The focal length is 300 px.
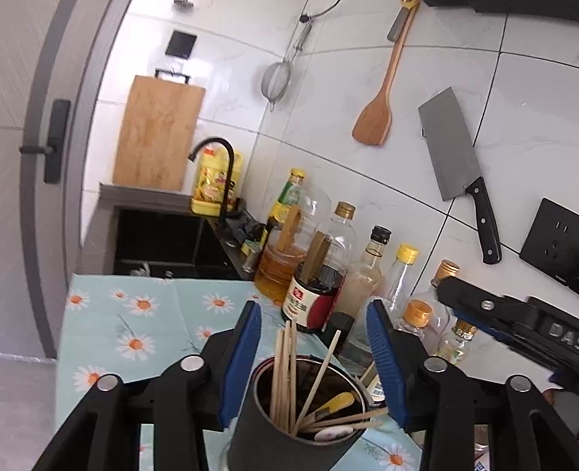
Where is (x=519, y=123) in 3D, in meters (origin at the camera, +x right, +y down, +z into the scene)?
(0.330, -0.164, 0.310)

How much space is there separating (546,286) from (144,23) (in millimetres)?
1171

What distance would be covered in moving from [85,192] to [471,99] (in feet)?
3.634

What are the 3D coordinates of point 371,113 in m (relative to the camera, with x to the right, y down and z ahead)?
(0.167, -0.252, 0.559)

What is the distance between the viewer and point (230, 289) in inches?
24.84

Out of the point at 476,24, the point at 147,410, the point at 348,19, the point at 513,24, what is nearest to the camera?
the point at 147,410

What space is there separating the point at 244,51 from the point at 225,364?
105.2 cm

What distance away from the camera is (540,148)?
284mm

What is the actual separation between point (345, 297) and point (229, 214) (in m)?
0.586

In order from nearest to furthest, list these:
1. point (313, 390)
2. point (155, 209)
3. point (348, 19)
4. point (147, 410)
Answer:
point (147, 410) → point (313, 390) → point (348, 19) → point (155, 209)

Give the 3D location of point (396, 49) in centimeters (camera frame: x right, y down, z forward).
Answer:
(21.5, -39.0, 49.8)

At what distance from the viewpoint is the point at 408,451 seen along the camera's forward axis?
1.069 ft

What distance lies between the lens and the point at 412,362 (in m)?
0.082

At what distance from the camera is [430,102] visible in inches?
17.07

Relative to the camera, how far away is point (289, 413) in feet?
0.800

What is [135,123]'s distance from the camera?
809 mm

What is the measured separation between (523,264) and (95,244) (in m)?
0.842

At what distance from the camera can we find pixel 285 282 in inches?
24.83

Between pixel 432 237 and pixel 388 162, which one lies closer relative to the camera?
pixel 432 237

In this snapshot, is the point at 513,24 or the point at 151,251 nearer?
the point at 513,24

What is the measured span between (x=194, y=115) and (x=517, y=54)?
0.910m

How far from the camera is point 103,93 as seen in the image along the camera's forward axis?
0.731 meters

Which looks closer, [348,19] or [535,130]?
[535,130]
